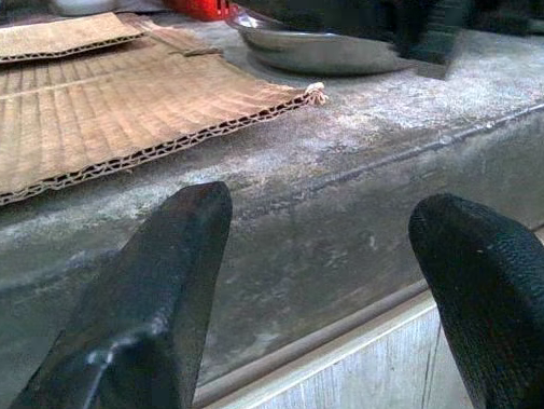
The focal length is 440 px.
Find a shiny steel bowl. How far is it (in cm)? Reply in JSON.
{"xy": [307, 53], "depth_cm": 24.4}
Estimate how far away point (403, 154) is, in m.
0.173
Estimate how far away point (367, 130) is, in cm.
18.5
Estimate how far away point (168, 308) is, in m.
0.059
